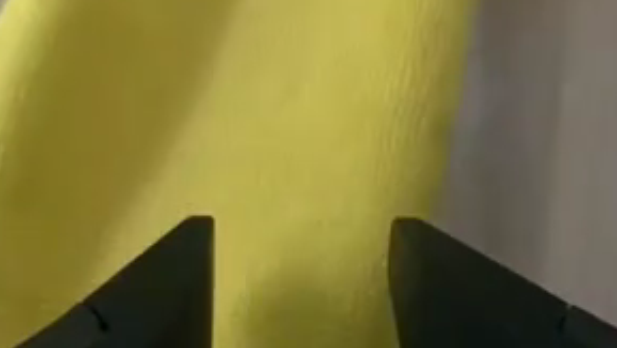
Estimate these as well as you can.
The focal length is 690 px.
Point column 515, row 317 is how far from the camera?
Approx. 7.5 centimeters.

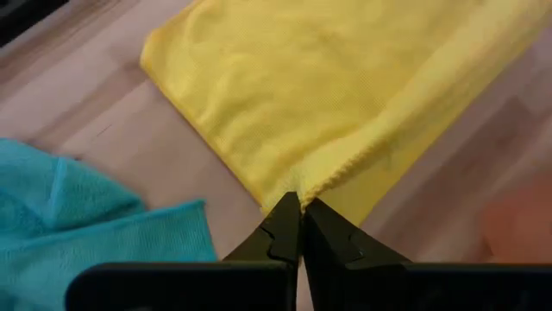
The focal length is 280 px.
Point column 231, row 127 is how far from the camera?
Approx. 23.3 centimeters.

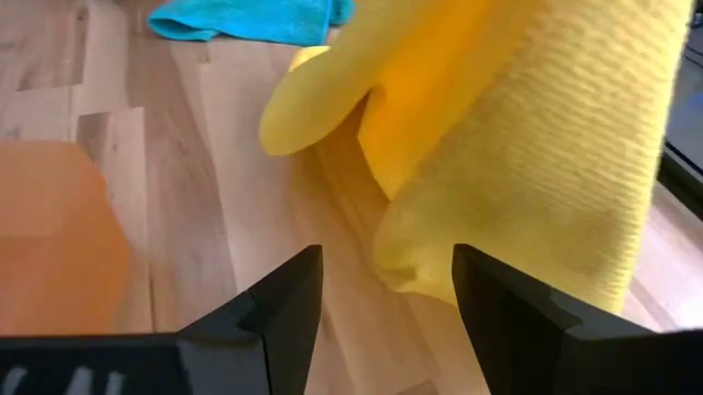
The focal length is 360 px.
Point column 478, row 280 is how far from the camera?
Approx. 8.7 centimeters.

